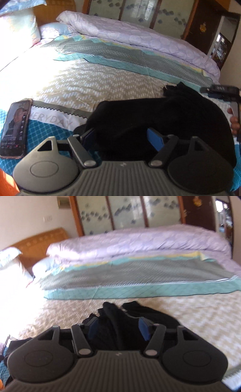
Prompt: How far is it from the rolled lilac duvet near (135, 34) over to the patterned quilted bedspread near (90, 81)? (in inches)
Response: About 34.5 inches.

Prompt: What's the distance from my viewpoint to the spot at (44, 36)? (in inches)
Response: The camera is 24.4 inches from the spot at (44, 36).

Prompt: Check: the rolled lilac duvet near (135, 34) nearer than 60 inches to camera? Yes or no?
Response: Yes

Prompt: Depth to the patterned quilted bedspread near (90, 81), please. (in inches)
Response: It's roughly 14.0 inches from the lens.

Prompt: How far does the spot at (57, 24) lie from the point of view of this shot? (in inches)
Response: Maybe 27.8 inches.

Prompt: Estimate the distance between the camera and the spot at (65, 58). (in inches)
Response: I'd say 17.1 inches.

